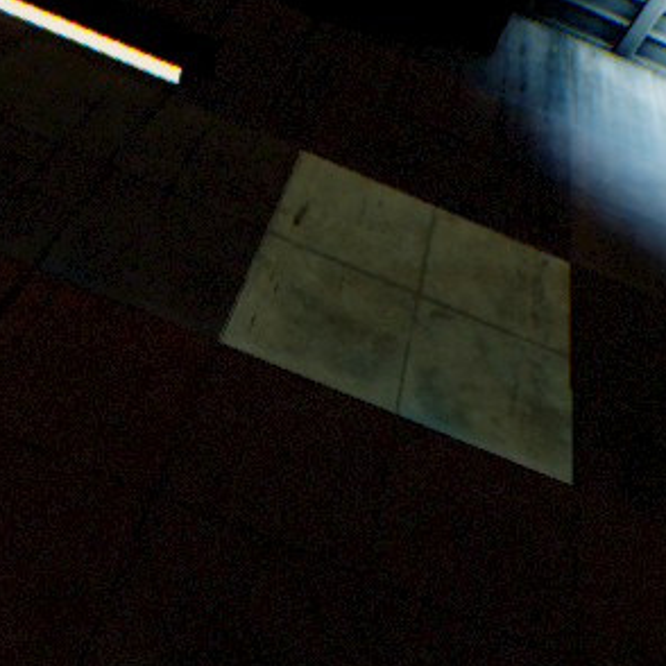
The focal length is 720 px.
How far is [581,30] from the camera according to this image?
1308 cm

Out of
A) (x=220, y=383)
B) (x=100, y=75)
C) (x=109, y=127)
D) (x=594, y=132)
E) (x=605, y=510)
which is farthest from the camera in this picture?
(x=594, y=132)

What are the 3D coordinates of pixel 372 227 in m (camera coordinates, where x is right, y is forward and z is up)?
(0.34, 7.36, 0.96)

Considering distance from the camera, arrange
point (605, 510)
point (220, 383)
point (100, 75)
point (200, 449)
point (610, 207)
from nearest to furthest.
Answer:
point (200, 449) → point (220, 383) → point (605, 510) → point (100, 75) → point (610, 207)

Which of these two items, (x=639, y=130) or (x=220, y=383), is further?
(x=639, y=130)

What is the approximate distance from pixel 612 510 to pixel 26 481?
174 inches

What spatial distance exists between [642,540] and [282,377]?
3045 millimetres

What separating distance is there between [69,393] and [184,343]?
1.02 meters

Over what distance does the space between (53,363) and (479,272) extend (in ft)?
14.0

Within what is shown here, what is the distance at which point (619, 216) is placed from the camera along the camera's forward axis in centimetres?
927

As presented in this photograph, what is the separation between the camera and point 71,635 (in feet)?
11.9

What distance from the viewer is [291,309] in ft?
20.2

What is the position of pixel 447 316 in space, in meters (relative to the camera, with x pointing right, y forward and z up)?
(0.99, 6.83, 0.11)

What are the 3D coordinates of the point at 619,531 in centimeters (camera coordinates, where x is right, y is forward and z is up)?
(218, 575, -155)

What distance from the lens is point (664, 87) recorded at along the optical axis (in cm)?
1267

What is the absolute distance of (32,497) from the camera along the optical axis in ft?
13.5

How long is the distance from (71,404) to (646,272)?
256 inches

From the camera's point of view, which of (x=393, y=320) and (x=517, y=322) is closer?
(x=393, y=320)

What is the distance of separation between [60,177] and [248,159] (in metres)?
1.92

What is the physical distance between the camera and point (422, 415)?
230 inches

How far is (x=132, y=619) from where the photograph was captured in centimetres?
383

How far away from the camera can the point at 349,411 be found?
559 cm

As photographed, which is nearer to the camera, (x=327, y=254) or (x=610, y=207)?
(x=327, y=254)
